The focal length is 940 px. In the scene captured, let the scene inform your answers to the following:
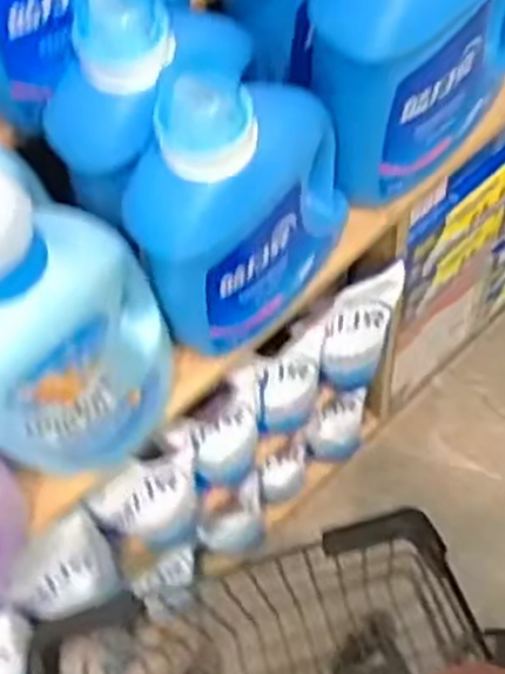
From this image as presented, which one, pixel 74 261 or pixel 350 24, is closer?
pixel 74 261

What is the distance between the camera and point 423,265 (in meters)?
0.958

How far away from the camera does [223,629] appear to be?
1.139 m

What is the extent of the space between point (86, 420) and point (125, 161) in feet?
0.582

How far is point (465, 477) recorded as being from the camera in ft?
4.597

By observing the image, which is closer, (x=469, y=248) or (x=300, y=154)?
(x=300, y=154)

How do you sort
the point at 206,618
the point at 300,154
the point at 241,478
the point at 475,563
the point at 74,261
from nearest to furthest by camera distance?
the point at 74,261, the point at 300,154, the point at 241,478, the point at 206,618, the point at 475,563

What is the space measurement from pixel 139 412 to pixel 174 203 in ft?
0.543

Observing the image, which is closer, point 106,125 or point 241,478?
point 106,125

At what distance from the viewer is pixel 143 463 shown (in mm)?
864

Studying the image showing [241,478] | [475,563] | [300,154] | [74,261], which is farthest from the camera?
[475,563]

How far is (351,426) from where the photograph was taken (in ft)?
4.159

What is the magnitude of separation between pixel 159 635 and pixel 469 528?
0.505 meters

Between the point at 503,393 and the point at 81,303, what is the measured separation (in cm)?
102.6

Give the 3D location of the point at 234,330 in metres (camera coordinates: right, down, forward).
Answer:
(-0.013, -0.005, 0.724)

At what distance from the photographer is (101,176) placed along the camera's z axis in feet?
2.153

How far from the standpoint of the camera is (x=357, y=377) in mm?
1016

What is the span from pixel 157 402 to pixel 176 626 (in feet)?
1.657

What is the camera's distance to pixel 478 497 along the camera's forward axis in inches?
54.74

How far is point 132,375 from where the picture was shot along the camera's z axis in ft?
2.161

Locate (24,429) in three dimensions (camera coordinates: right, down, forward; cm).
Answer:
(-14.4, 5.8, 61.4)

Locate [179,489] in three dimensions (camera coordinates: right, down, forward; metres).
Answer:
(-0.069, 0.145, 0.912)

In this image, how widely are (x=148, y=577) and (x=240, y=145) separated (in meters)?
0.712
